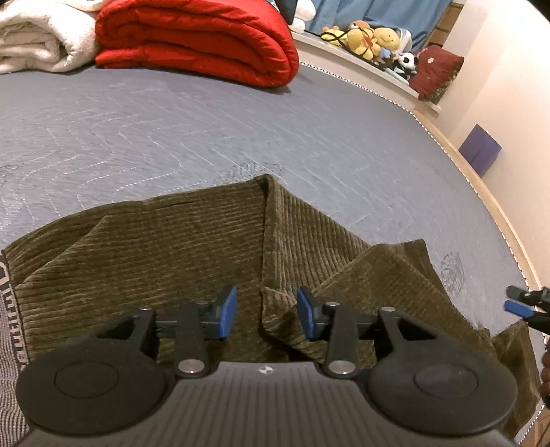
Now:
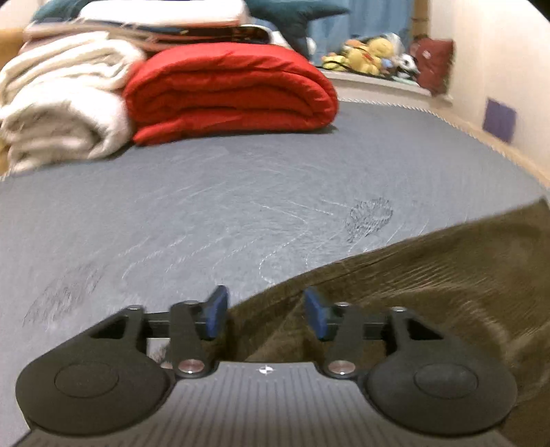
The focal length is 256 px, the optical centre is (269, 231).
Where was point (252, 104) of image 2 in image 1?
[208, 48]
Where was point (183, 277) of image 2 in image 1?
[59, 188]
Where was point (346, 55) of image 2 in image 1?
[347, 32]
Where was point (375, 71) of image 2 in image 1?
[370, 56]
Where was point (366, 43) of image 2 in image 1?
[374, 29]
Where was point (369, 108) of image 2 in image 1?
[345, 86]
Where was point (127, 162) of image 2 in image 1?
[79, 80]
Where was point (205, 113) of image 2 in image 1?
[163, 48]
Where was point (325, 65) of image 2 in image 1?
[323, 35]
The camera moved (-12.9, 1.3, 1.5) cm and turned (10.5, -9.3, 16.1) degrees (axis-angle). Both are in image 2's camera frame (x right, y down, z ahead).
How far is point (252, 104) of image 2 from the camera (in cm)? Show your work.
Match in image 1: (208, 48)
Lens distortion: too large to triangulate
Depth by eye ≈ 58.9 cm
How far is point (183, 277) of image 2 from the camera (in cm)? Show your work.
Match in image 1: (59, 188)
Lens distortion: too large to triangulate
Depth by eye ≈ 26.2 cm
